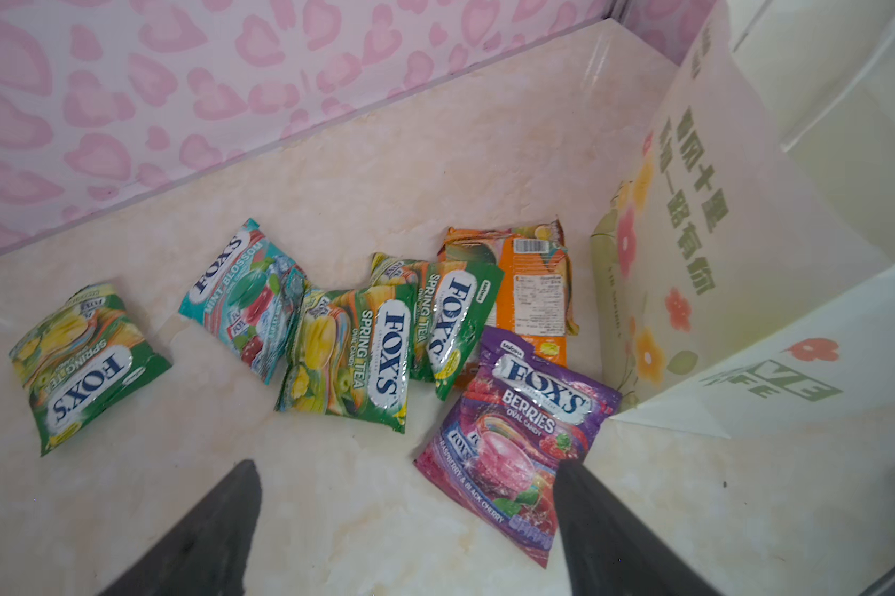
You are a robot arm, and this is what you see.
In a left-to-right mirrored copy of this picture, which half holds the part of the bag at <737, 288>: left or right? Left
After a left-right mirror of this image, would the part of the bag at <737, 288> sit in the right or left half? Left
